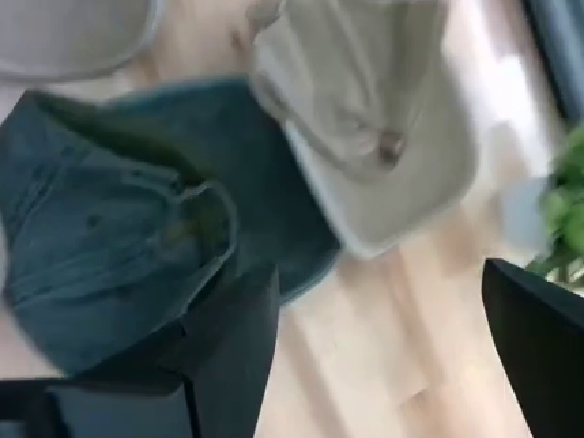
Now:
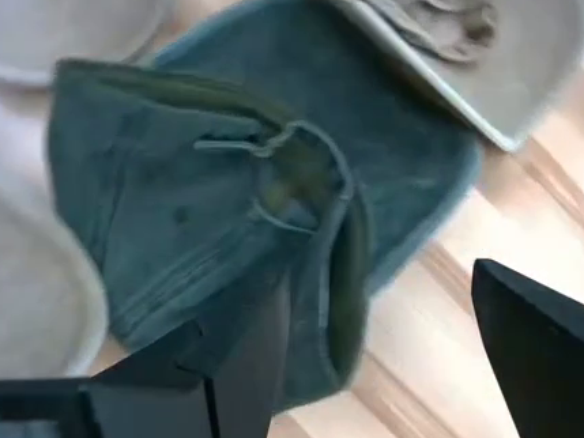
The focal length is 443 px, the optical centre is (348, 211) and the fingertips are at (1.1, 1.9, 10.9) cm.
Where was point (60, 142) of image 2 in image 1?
[7, 141]
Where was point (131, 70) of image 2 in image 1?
[87, 108]
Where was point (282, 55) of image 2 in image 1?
[220, 125]
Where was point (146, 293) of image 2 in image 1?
[41, 275]
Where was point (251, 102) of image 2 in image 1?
[182, 156]
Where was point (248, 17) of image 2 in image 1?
[202, 90]
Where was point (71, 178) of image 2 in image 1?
[8, 167]
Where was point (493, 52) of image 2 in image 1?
[391, 173]
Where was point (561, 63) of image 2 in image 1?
[446, 196]
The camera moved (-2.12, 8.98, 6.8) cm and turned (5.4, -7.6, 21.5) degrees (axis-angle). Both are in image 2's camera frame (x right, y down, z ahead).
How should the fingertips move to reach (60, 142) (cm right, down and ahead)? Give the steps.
Same point in image 1: (7, 141)
Lens distortion: small
Without the rotation = (7, 141) rotated by (-5.4, 7.6, -21.5) degrees = (96, 295)
Disparity in y = 295 - 142 = 153 px
Pixels from centre = 295 - 211 = 84 px
Depth = (focal length * move down - pixels from centre * move ahead) / disparity = (443 * 8.98 - 84 * 6.8) / 153 = (3978.14 - 571.2) / 153 = 3406.94 / 153 = 22.3 cm
Right of the camera ~ -14.7 cm
Down from the camera ~ -3.5 cm
Offset = (right, down, depth) - fingertips = (-14.7, -3.5, 22.3) - (1.1, 1.9, 10.9) = (-15.8, -5.4, 11.4) cm
Between the fingers? no
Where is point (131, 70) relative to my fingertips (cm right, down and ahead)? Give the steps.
Same point in image 1: (87, 108)
Lens distortion: small
Without the rotation = (87, 108) rotated by (-5.4, 7.6, -21.5) degrees = (151, 240)
Disparity in y = 240 - 70 = 170 px
Pixels from centre = 240 - 211 = 29 px
Depth = (focal length * move down - pixels from centre * move ahead) / disparity = (443 * 8.98 - 29 * 6.8) / 170 = (3978.14 - 197.2) / 170 = 3780.94 / 170 = 22.2 cm
Right of the camera ~ -11.0 cm
Down from the camera ~ -7.2 cm
Offset = (right, down, depth) - fingertips = (-11.0, -7.2, 22.2) - (1.1, 1.9, 10.9) = (-12.1, -9.1, 11.3) cm
Between the fingers? no
